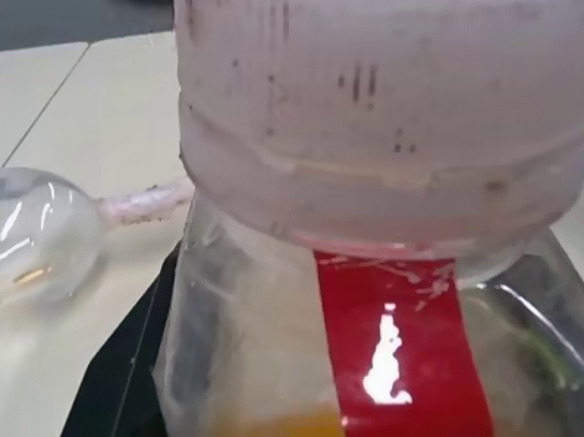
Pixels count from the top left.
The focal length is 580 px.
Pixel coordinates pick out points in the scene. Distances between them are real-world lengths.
how far away is the spot at 72,299 from the spot at 30,151
Round it.
=> about 18cm
How far from the camera would you say the spot at 69,323 is? Round it.
=> about 27cm
What's the z-distance of the spot at 87,54 from the camera? Round it.
=> about 56cm
I'm checking: the spot at 72,299 further than 20cm from the camera? (Y/N)
=> Y
